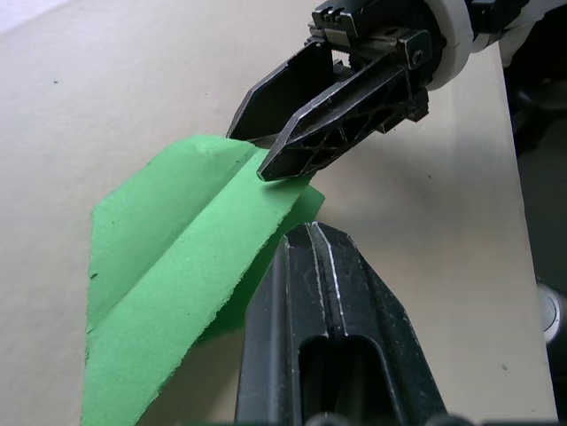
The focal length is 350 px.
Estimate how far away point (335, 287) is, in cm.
6.4
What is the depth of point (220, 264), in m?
0.124
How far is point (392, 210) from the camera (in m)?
0.198
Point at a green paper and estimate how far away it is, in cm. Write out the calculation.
Pixel: (193, 226)
Opposite edges: (84, 390), (251, 145)
Span in the image = sqrt((251 - 84)^2 + (390 - 145)^2) = 297 px
Actual span ≈ 12.0 cm
Distance = focal length * actual span / span in the image = 350 * 12.0 / 297 = 14.1 cm
